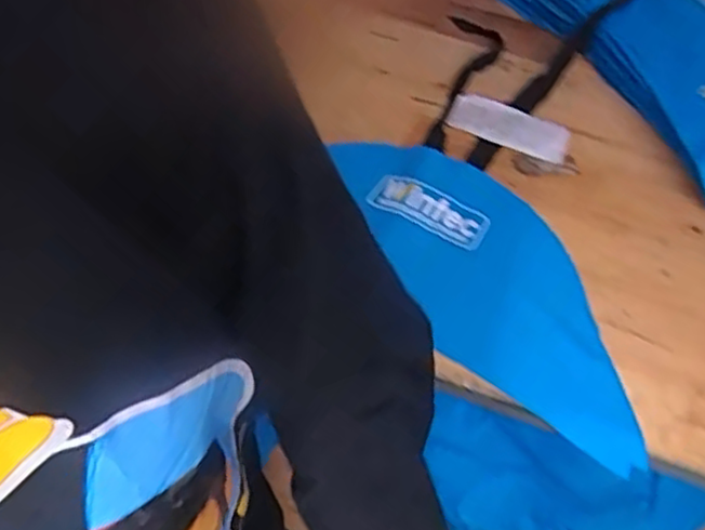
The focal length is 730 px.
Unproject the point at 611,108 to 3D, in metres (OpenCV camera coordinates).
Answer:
(0.327, -0.197, 0.897)

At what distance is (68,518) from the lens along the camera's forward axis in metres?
0.245

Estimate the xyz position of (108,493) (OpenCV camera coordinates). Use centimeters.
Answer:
(-7.9, 7.5, 24.7)

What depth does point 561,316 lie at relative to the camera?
0.702 metres

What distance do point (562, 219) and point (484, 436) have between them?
1.231ft

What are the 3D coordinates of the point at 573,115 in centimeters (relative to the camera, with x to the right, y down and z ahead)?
(27.9, -18.8, 89.8)

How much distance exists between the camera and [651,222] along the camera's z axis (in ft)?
2.550

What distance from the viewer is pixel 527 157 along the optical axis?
2.752 ft

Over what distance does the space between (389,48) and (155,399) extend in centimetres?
81.0

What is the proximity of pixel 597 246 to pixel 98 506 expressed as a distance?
0.622 meters

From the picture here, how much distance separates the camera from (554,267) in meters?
0.738

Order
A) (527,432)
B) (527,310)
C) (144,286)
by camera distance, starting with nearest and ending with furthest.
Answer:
1. (144,286)
2. (527,310)
3. (527,432)

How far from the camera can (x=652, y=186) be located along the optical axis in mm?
817

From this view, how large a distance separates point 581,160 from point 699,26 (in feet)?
0.694

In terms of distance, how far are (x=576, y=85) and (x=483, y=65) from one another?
0.123 metres

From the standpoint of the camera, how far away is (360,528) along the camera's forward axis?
412 millimetres

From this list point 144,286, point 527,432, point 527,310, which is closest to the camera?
point 144,286

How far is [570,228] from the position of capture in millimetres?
774

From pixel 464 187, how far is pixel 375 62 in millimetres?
266

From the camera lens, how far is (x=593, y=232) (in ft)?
2.519

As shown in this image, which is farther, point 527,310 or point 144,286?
point 527,310
